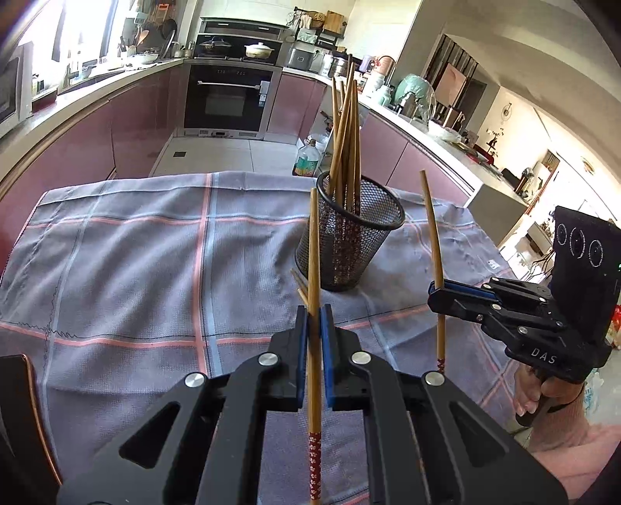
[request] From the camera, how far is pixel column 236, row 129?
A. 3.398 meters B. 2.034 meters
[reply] B.
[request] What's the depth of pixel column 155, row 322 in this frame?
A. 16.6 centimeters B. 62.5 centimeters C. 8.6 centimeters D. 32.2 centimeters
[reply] A.
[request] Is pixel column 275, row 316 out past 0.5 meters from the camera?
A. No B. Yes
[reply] A.
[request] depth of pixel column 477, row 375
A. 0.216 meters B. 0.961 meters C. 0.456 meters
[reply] A.
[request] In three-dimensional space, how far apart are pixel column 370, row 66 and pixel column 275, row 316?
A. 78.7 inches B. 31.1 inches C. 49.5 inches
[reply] A.
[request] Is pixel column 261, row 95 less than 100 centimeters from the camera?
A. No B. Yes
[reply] A.
